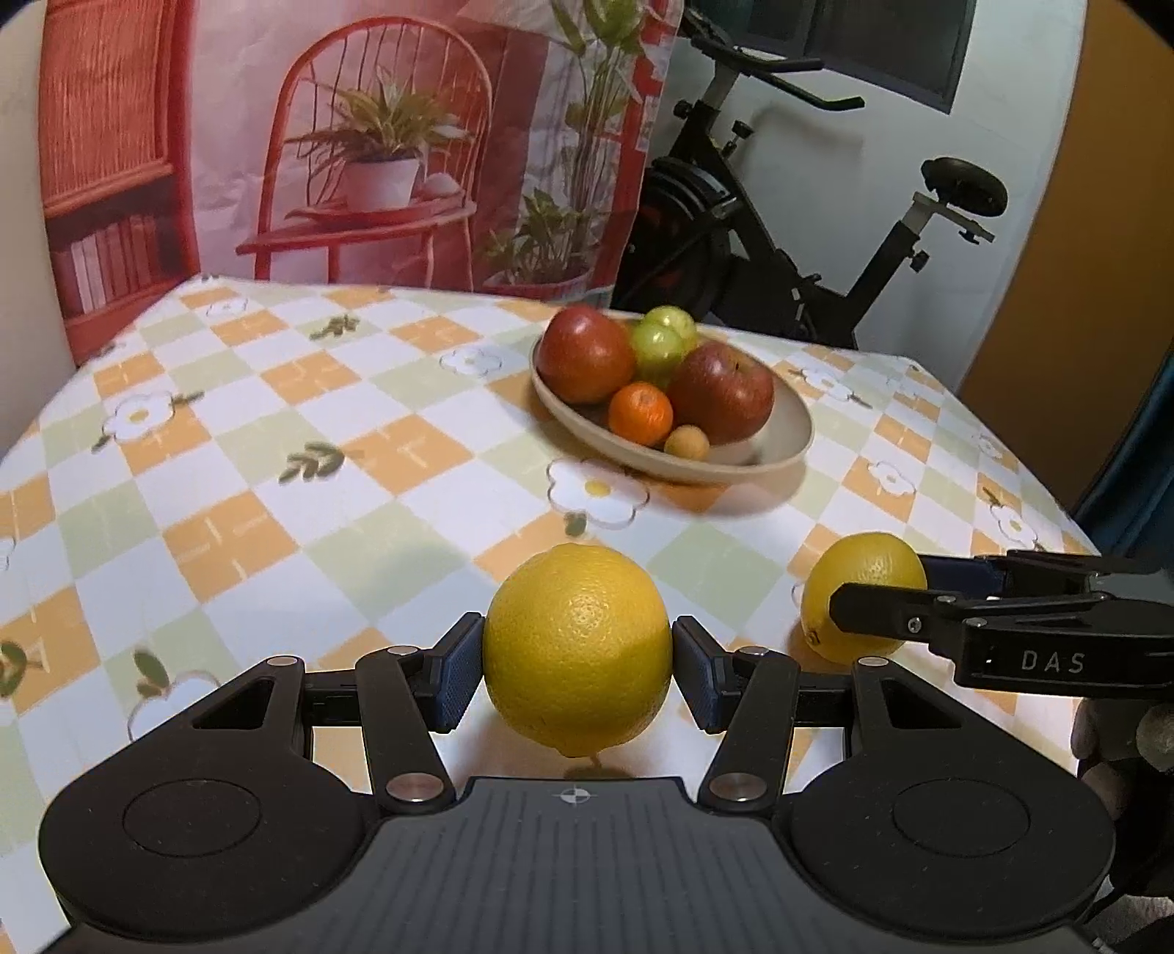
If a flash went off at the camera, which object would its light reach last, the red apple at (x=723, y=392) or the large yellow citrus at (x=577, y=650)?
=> The red apple.
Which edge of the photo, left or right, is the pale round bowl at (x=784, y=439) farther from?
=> Left.
